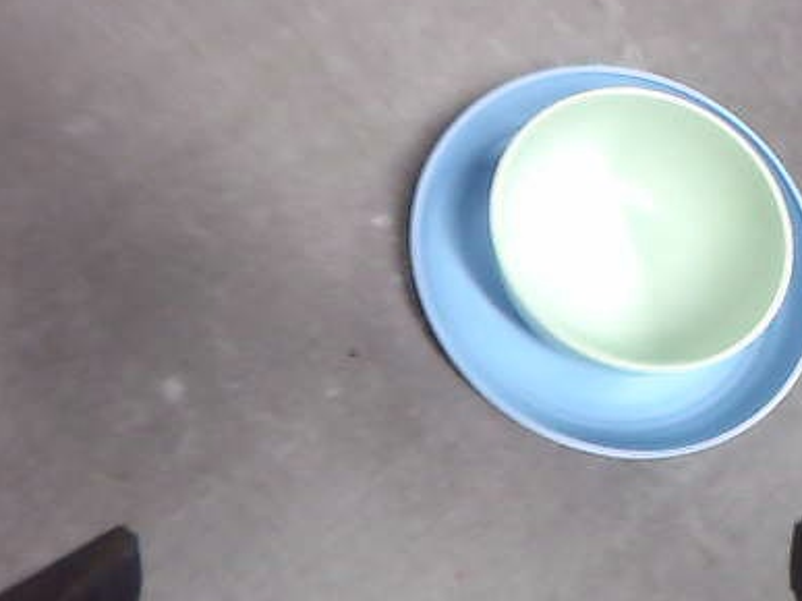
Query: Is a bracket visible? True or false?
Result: False
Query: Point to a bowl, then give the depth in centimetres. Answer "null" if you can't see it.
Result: (641, 229), 47.3cm
